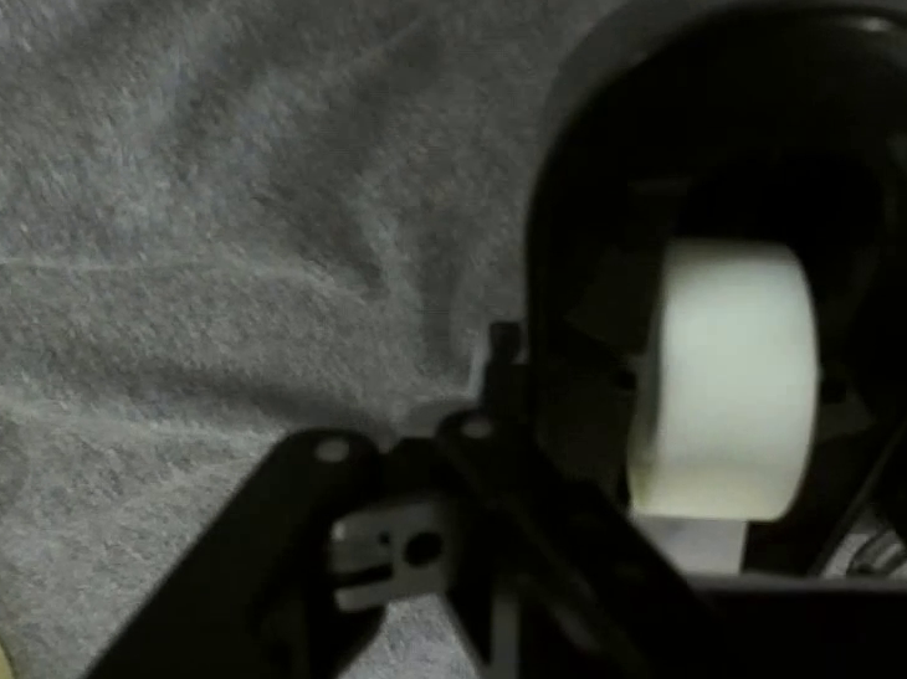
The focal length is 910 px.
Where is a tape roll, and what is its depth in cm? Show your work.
Location: (729, 376)
Edges: (712, 518), (744, 242)
Apparent size = sqrt((744 - 712)**2 + (518 - 242)**2) = 278 px
Real size ~ 3.9 cm
Distance = focal length * real size / apparent size = 910 * 3.9 / 278 = 12.8 cm
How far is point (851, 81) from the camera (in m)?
0.10
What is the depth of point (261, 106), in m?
0.23
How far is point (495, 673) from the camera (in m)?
0.11
